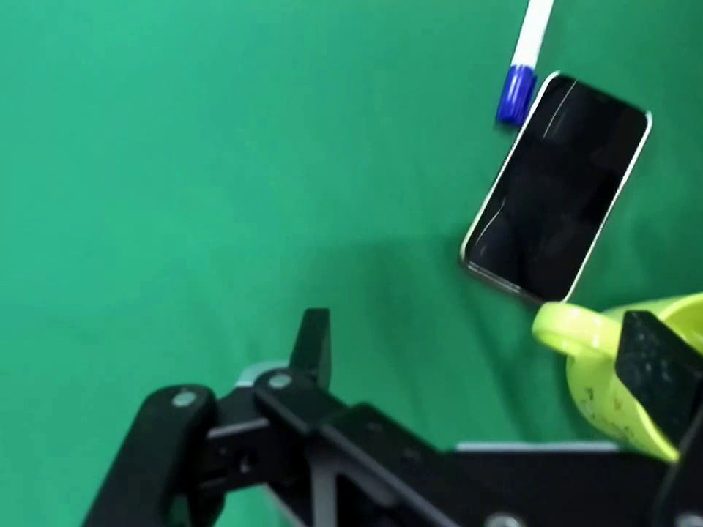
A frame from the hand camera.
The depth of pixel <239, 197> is 35.3 centimetres.
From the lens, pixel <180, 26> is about 37.3 centimetres away.
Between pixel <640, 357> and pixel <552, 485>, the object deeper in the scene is pixel <640, 357>.
